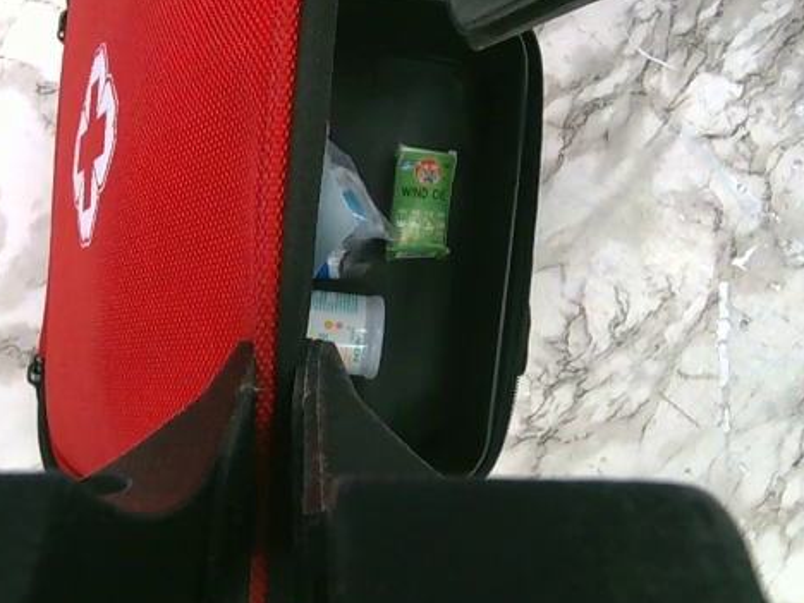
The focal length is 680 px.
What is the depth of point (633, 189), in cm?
40.6
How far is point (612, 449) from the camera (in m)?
0.401
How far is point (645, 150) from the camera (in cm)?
40.7
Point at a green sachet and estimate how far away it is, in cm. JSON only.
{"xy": [423, 174], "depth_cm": 38.1}
